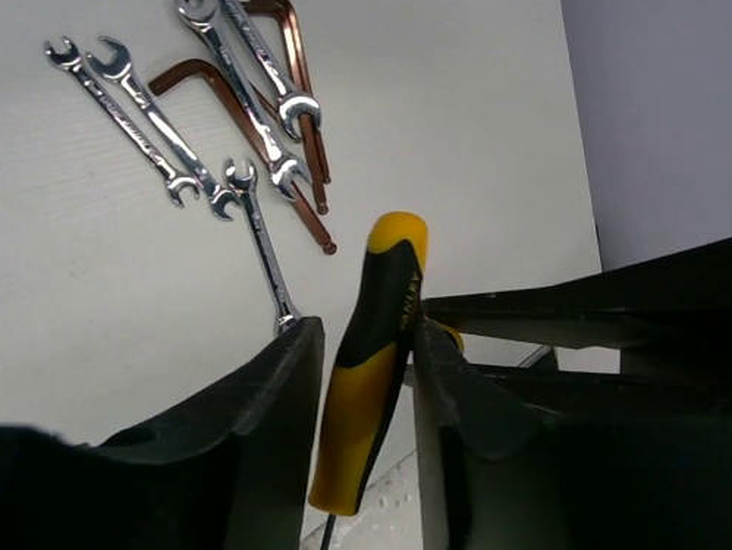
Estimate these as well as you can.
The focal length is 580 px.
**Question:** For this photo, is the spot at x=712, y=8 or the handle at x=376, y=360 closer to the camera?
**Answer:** the handle at x=376, y=360

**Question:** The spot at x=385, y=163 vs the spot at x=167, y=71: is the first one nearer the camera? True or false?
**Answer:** false

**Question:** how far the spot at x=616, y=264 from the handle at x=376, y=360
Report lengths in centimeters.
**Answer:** 72.9 centimeters

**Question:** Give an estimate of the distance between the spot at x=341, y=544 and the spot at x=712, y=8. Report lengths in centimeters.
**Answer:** 64.9 centimeters

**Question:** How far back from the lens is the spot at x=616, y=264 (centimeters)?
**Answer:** 77.9 centimeters

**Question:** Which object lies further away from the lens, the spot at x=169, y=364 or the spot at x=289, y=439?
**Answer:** the spot at x=169, y=364

